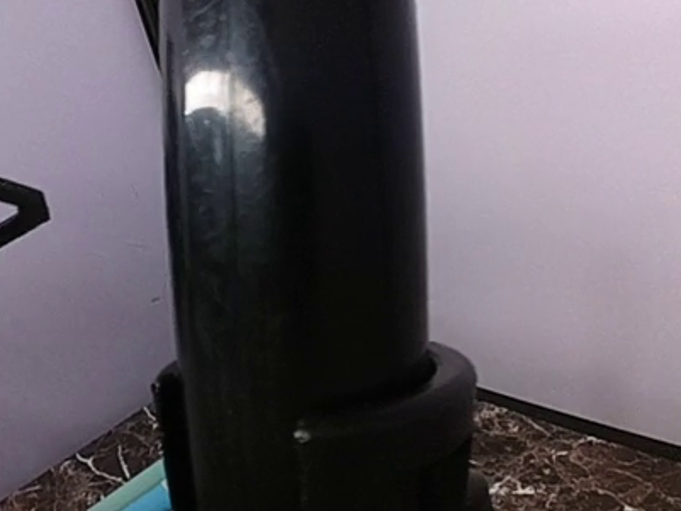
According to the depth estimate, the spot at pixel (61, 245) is 29 in from the camera.
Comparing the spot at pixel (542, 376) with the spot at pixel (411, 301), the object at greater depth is the spot at pixel (542, 376).
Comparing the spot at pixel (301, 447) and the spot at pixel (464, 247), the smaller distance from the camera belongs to the spot at pixel (301, 447).
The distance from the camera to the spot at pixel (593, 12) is 15 in.
